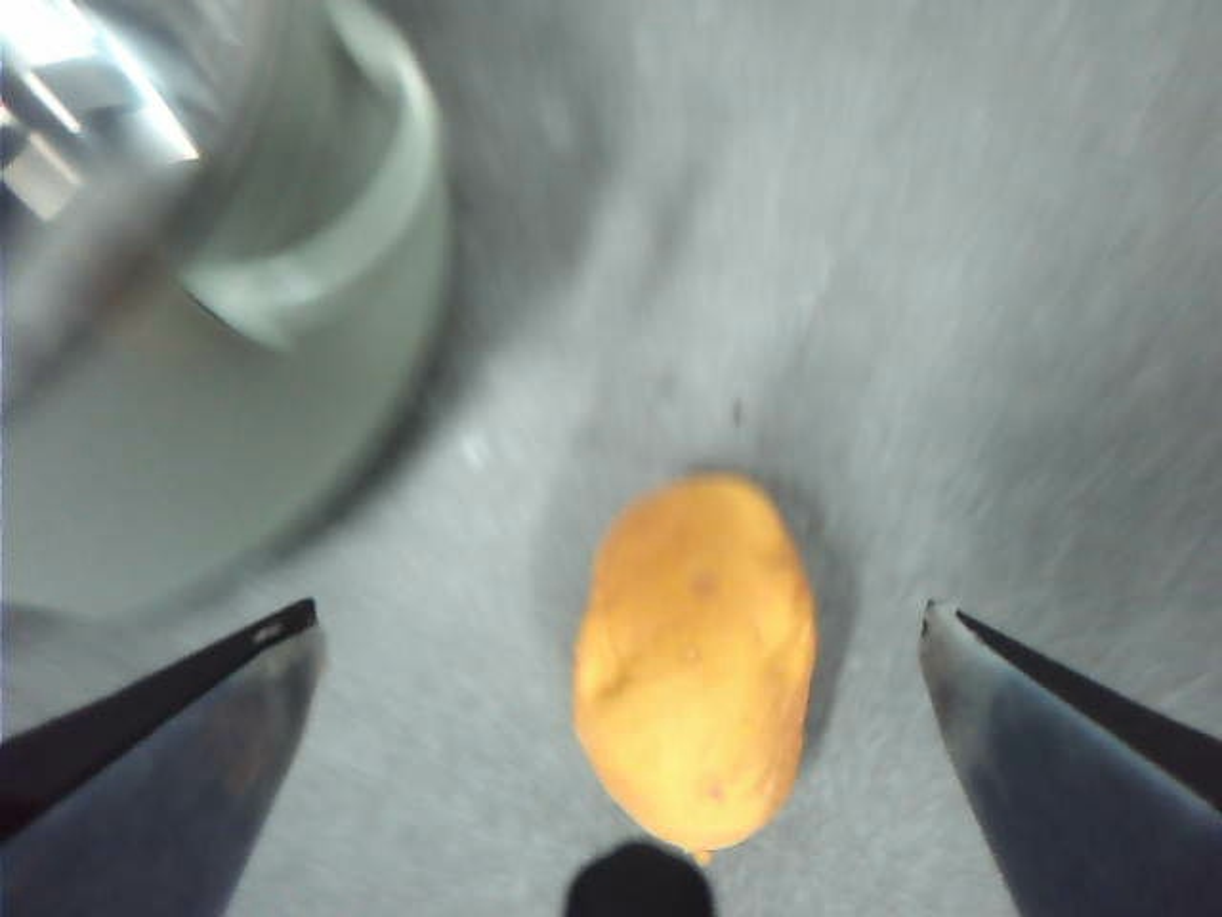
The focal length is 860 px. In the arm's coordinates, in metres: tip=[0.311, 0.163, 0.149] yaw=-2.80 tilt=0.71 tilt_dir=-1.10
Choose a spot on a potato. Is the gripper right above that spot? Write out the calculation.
Potato: at (697, 660)
Spot straight below the gripper: (657, 666)
Gap right in the picture ≈ 0.009 m
Gap up in the picture ≈ 0.002 m
Picture right, in the arm's axes = (cos(yaw), sin(yaw)) = (cos(-2.80), sin(-2.80)) = (-0.942, -0.335)
Picture up, in the arm's axes = (-sin(yaw), cos(yaw)) = (0.335, -0.942)
Move = gap right · picture right + gap up · picture up = 0.009 · (-0.942, -0.335) + 0.002 · (0.335, -0.942) = (-0.008, -0.005) m
Target = tip + move = (0.311, 0.163) + (-0.008, -0.005) = (0.303, 0.158) m
Length of the move = √((-0.008)² + (-0.005)²) = 0.009 m
Lined up (within 0.02 m)? 0.009 < 0.02, so yes
